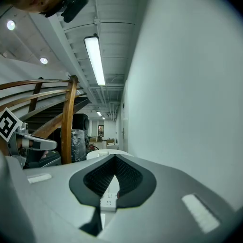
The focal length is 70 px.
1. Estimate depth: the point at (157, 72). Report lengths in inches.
15.4in
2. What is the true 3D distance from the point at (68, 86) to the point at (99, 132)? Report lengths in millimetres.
3183mm
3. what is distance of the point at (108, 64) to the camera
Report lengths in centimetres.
132.6cm
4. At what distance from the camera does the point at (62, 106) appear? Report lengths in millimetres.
1640mm
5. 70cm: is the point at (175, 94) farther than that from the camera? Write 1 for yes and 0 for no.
0
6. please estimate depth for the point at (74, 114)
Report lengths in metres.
2.403m
